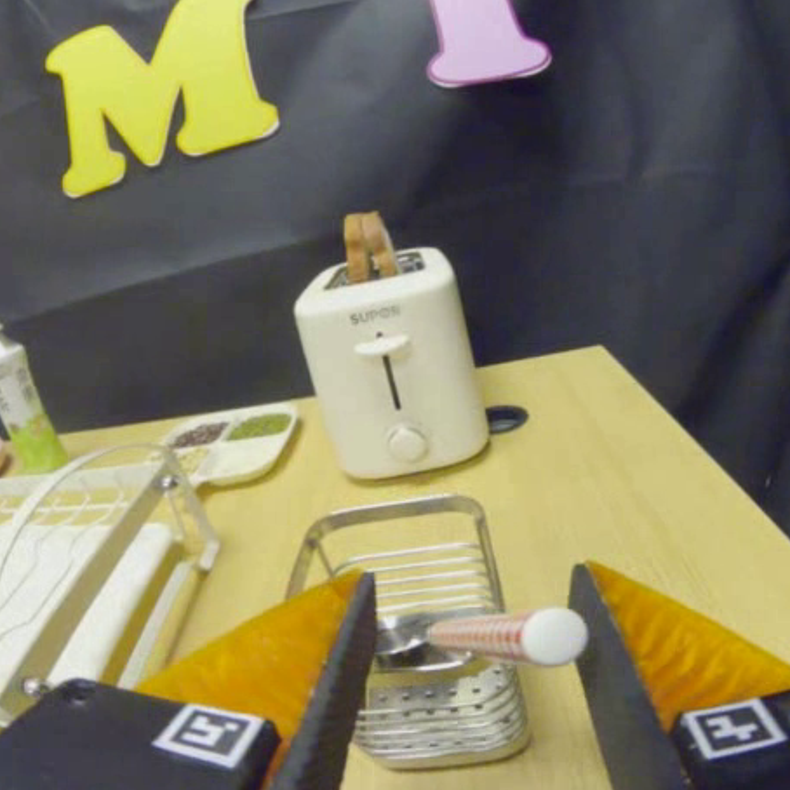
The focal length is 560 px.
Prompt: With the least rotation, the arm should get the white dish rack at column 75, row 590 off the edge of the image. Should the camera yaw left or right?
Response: right

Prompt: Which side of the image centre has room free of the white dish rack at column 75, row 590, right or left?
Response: right

